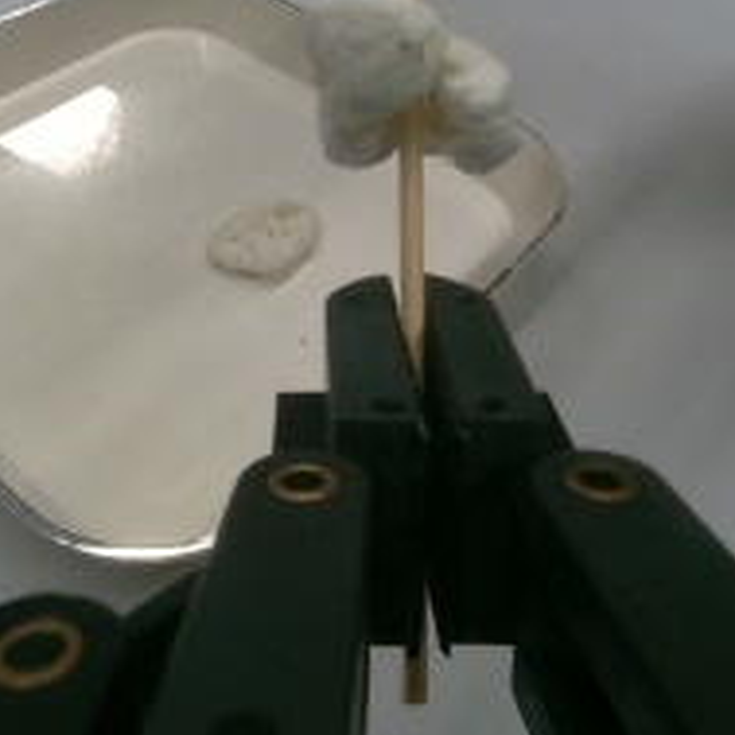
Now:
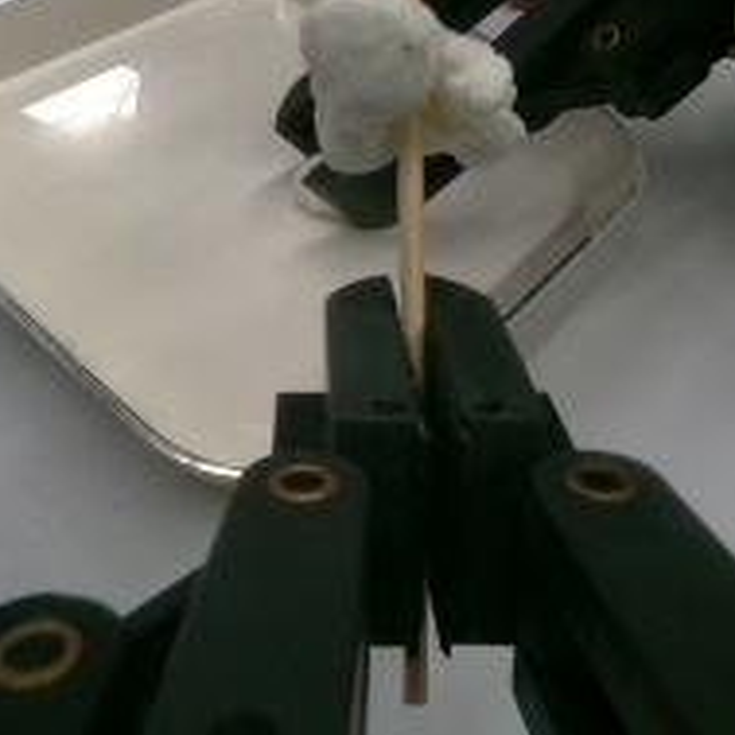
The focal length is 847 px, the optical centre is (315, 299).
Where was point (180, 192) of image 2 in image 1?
[96, 248]
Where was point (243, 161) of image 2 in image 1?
[165, 214]
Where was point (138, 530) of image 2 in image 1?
hidden
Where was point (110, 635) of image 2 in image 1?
on the gripper
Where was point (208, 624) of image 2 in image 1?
on the gripper
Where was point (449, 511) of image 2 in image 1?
on the gripper
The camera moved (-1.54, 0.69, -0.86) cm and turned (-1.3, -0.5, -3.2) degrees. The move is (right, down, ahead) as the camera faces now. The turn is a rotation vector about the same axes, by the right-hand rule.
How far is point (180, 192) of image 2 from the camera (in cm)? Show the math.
In image 1: (96, 248)
Lens distortion: small
With the camera's turn undone = (96, 248) rotated by (1.3, 0.5, 3.2) degrees = (107, 217)
Parallax in x = 107 - 180 = -73 px
Pixels from centre = 107 - 315 = -208 px
Depth = (focal length * move right - pixels from centre * move ahead) / parallax = (847 * (-1.54) - (-208) * (-0.86)) / (-73) = (-1304.38 - 178.88) / (-73) = -1483.26 / (-73) = 20.3 cm
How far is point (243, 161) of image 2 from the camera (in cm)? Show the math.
In image 1: (165, 214)
Lens distortion: small
With the camera's turn undone = (165, 214) rotated by (1.3, 0.5, 3.2) degrees = (178, 187)
Parallax in x = 178 - 243 = -65 px
Pixels from centre = 178 - 315 = -137 px
Depth = (focal length * move right - pixels from centre * move ahead) / parallax = (847 * (-1.54) - (-137) * (-0.86)) / (-65) = (-1304.38 - 117.82) / (-65) = -1422.2 / (-65) = 21.9 cm
